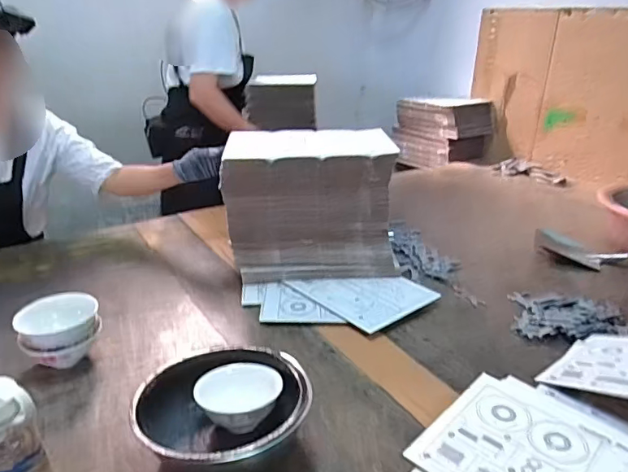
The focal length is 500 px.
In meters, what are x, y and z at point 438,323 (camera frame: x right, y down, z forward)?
(0.260, 0.183, 1.047)

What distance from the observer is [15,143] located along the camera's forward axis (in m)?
1.361

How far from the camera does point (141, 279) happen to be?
1.202m

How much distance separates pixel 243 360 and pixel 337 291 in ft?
1.302

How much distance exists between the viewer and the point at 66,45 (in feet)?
6.435

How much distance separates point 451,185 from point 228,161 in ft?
3.685

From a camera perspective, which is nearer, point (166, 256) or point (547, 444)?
point (547, 444)

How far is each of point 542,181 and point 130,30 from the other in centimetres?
172.6

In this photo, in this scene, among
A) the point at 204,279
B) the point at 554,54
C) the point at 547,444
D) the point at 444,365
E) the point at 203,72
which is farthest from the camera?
the point at 554,54

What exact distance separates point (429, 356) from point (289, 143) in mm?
560

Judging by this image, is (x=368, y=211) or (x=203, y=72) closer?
(x=368, y=211)

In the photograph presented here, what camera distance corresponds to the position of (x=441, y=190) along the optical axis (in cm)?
196.8

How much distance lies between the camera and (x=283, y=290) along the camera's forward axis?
113.9 centimetres

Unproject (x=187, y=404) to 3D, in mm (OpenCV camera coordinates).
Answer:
(-192, 255, 744)

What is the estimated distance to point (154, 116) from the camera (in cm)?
187.3

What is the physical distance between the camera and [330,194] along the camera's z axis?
1.120m

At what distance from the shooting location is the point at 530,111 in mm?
2210

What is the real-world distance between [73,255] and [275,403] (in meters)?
0.902

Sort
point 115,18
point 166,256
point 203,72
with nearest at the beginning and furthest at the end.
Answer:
point 166,256 < point 203,72 < point 115,18

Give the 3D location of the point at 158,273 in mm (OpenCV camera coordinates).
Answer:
(-387, 94, 1230)

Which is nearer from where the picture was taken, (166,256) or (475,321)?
(475,321)

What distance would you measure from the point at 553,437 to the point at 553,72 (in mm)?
1820

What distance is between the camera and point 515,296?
1.192 metres
